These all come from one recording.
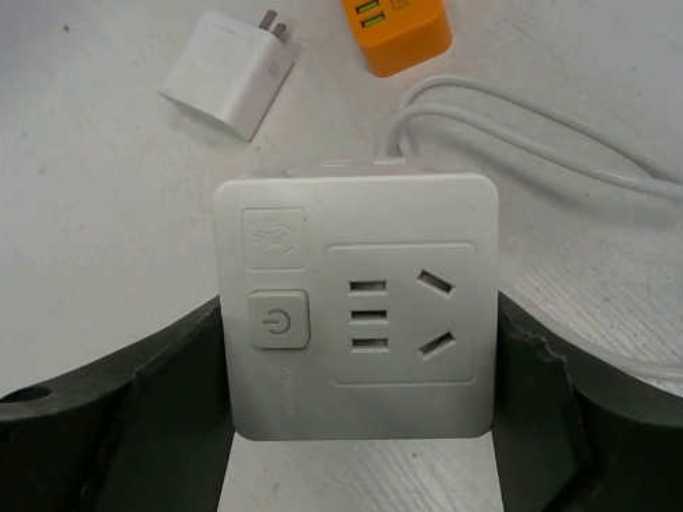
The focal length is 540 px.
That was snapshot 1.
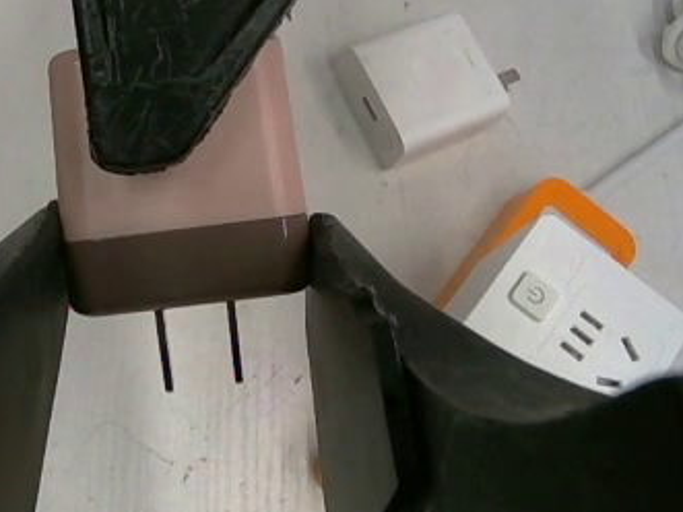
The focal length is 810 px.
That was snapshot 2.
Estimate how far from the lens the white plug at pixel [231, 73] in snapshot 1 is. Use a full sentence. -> Relative to the camera, the white plug at pixel [231, 73] in snapshot 1 sits at a depth of 29.2 cm.
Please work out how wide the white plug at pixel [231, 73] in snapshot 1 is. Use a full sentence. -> The estimated width of the white plug at pixel [231, 73] in snapshot 1 is 5.6 cm.
